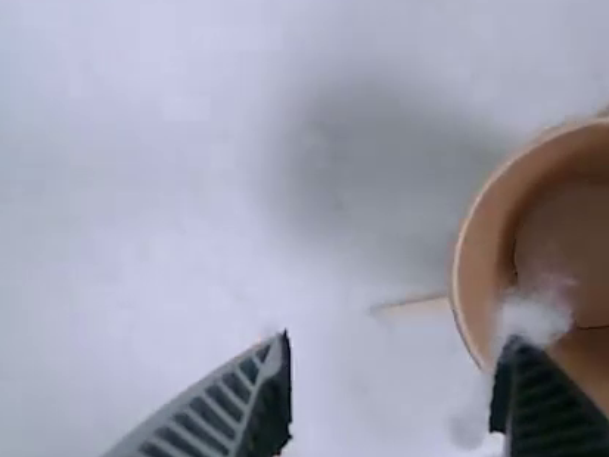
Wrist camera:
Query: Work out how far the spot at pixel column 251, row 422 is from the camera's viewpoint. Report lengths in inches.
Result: around 4.2 in
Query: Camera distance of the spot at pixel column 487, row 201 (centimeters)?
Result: around 17.2 cm
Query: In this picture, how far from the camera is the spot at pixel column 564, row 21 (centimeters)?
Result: around 23.3 cm
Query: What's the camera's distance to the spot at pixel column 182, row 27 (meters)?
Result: around 0.257 m
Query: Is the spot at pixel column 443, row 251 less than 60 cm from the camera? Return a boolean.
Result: true
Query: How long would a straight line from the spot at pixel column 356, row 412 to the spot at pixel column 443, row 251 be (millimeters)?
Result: around 75 mm
